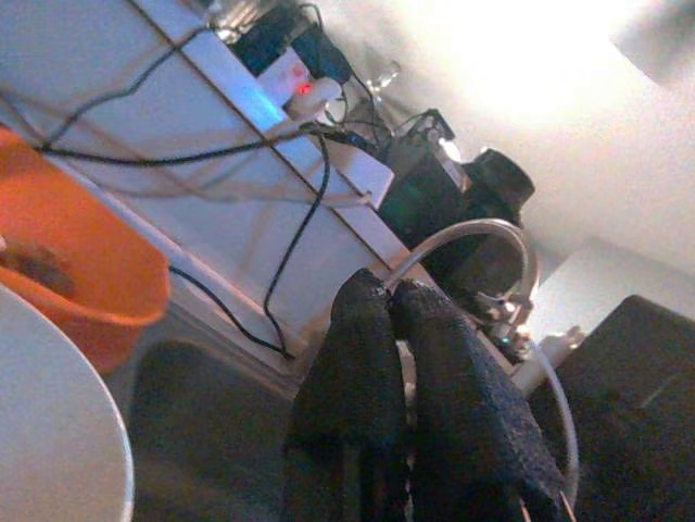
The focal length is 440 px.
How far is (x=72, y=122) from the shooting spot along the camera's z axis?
40.8 cm

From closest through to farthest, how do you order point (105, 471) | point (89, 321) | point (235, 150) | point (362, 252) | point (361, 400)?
1. point (361, 400)
2. point (105, 471)
3. point (89, 321)
4. point (235, 150)
5. point (362, 252)

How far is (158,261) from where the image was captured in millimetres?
367

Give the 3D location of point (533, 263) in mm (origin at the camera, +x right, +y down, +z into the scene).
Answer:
(198, -4, 476)

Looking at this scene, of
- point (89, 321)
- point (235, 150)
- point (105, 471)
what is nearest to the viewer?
point (105, 471)

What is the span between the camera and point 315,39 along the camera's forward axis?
1.701 feet

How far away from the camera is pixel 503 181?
2.571 ft

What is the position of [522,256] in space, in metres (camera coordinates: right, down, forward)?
(0.191, -0.013, 0.489)

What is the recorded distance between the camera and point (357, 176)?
20.40 inches

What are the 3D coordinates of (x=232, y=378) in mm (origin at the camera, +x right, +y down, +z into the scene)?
(-139, 131, 515)

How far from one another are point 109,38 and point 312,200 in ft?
0.864

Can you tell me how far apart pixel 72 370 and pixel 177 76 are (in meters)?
0.341

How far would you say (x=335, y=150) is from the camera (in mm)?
517

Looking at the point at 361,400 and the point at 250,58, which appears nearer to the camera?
the point at 361,400

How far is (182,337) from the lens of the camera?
0.449 metres

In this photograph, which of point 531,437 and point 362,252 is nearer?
point 531,437

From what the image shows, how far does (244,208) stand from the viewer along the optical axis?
0.526m

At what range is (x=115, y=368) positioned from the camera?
0.332 metres

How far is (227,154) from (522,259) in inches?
13.18

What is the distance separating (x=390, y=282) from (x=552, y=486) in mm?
521

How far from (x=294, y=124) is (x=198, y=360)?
0.914 ft

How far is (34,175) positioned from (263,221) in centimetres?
24.9
